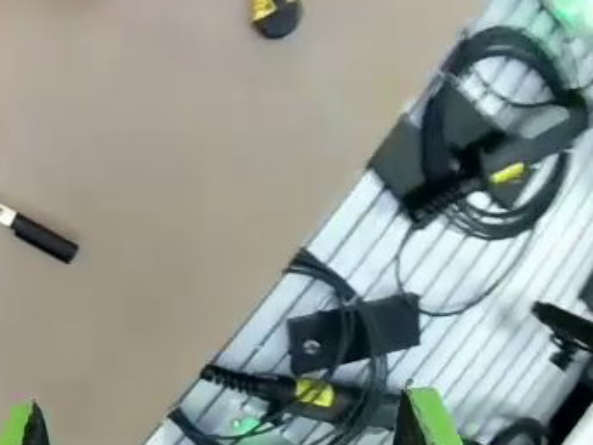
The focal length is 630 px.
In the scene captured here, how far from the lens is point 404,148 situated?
64.0cm

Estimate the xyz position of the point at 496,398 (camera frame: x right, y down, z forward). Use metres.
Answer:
(0.263, 0.225, 0.767)

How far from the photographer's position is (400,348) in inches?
26.68

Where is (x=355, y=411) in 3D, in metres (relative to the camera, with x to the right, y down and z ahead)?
(0.067, 0.202, 0.659)

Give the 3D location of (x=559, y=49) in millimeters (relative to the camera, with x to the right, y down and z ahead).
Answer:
(323, -205, 701)

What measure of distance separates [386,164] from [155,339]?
1.005ft

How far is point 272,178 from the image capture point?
46.0 centimetres

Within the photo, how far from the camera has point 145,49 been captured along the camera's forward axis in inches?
16.24

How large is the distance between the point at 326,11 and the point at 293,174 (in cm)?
12.5

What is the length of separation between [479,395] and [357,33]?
49.9 cm

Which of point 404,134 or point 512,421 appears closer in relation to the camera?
point 404,134

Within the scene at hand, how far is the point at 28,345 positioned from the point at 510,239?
544 mm

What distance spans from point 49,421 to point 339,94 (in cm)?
33.4

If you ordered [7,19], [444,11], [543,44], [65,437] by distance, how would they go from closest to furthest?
[7,19], [65,437], [444,11], [543,44]

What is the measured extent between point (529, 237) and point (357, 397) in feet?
0.929

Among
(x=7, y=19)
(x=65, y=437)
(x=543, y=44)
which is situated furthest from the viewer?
(x=543, y=44)

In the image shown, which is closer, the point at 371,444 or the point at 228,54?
the point at 228,54

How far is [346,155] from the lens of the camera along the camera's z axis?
476mm

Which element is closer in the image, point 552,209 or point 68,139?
point 68,139

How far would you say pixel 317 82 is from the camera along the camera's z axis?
18.03 inches

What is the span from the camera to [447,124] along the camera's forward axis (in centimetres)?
65.0

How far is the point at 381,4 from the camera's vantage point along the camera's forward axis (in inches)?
18.26

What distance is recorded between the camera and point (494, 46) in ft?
2.172
